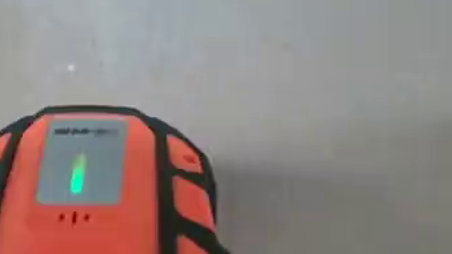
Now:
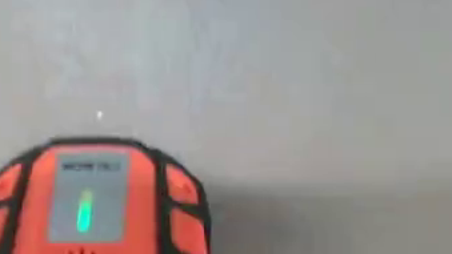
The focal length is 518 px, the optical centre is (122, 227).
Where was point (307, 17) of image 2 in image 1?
out of view
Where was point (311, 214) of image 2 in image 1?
[258, 159]
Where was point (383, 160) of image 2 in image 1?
[322, 111]
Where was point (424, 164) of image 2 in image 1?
[358, 115]
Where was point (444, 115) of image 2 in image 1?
[376, 71]
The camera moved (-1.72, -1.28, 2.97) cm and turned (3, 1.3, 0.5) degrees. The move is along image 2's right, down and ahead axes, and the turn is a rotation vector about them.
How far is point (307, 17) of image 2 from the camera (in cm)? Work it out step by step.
Same point in image 1: out of view, so can't triangulate
Estimated depth: about 17.6 cm
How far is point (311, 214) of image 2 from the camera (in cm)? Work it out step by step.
Same point in image 1: (258, 159)
Lens distortion: small
With the camera's turn undone = (258, 159) rotated by (-3, -1.3, -0.5) degrees = (244, 186)
Shift in x = 244 - 311 = -67 px
Pixels from centre = 244 - 122 = 122 px
Depth = (focal length * move right - pixels from centre * move ahead) / shift = (518 * (-1.72) - 122 * 2.97) / (-67) = (-890.96 - 362.34) / (-67) = -1253.3 / (-67) = 18.7 cm
